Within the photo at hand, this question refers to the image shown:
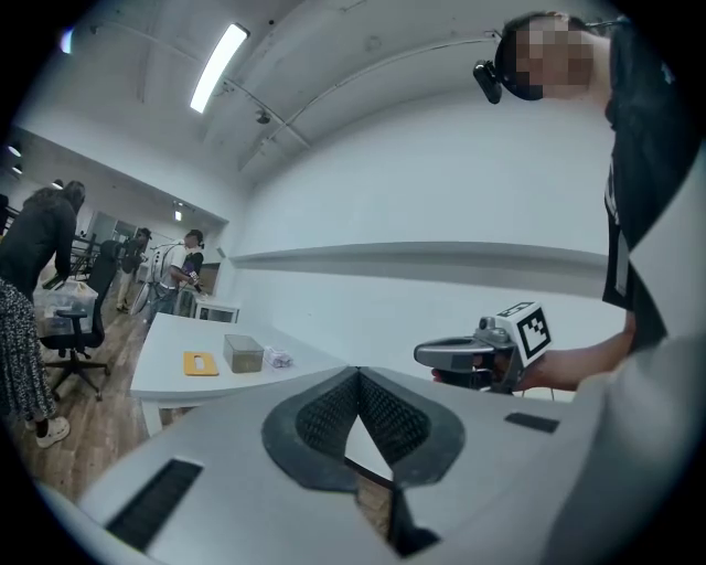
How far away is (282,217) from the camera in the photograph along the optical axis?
1.621m

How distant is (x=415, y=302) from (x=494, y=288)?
412mm

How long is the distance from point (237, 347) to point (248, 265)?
6.713ft

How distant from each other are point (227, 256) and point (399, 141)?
3.121 meters

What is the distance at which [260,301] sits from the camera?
178.0 centimetres

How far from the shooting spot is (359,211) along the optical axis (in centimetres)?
104.0

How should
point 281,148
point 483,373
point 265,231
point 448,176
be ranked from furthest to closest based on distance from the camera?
1. point 281,148
2. point 265,231
3. point 448,176
4. point 483,373

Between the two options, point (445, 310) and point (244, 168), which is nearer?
point (445, 310)

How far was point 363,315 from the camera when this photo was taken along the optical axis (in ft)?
3.389

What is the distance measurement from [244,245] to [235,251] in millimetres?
391

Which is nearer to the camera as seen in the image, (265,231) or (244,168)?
(265,231)

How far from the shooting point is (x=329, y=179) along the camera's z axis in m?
1.341

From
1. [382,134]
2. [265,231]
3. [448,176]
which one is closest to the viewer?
[448,176]

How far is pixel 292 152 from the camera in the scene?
79.81 inches

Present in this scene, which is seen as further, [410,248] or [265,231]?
[265,231]

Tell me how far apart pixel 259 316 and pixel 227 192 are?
255.5cm

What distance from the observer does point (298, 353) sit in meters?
0.971

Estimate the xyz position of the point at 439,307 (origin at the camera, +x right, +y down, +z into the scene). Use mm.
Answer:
(439, 130, 799)

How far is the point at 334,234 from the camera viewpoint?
1106mm

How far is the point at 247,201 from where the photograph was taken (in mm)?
2793

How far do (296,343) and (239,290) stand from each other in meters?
1.706

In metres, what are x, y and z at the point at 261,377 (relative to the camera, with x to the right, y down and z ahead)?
(-0.373, 0.388, 0.568)

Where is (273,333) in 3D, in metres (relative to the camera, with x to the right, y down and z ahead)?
(-0.685, 0.436, 1.287)
